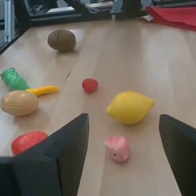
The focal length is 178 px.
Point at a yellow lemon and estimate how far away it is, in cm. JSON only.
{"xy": [130, 106], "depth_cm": 22.0}
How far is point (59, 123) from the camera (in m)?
0.262
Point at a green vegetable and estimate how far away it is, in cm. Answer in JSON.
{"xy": [12, 79], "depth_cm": 32.4}
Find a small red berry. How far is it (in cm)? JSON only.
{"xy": [90, 85], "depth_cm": 29.7}
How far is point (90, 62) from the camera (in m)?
0.377
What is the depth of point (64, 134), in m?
0.076
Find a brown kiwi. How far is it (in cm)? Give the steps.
Position in the image: (61, 40)
Opposite edges: (47, 40), (75, 40)
Apparent size = 75 − 47 = 28 px
Real size ≈ 6.6 cm
Depth = focal length × real size / apparent size = 178 × 6.6 / 28 = 42.0 cm
